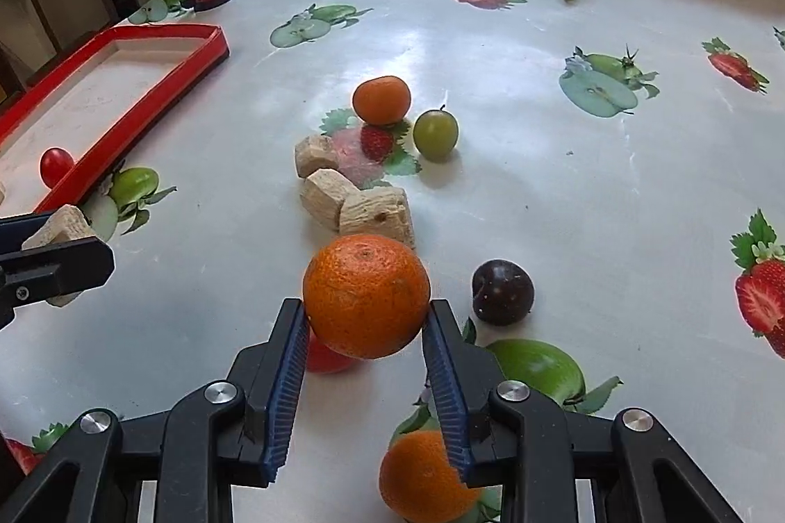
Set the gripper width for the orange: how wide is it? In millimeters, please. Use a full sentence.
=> The physical width of the orange comes out to 35 mm.
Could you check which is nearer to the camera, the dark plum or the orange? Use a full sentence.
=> Between the dark plum and the orange, the one closer to the camera is the orange.
